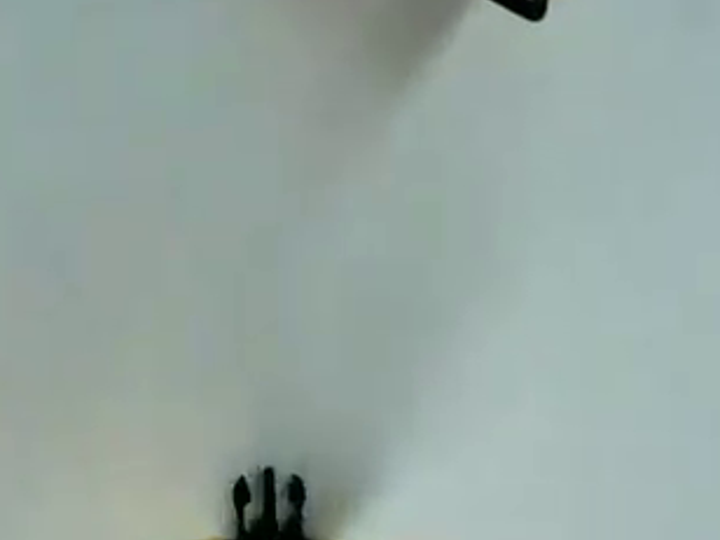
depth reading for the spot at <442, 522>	13 centimetres
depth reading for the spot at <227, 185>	14 centimetres
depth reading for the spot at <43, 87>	13 centimetres
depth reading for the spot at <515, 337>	14 centimetres
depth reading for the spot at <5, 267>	12 centimetres
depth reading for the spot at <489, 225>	15 centimetres
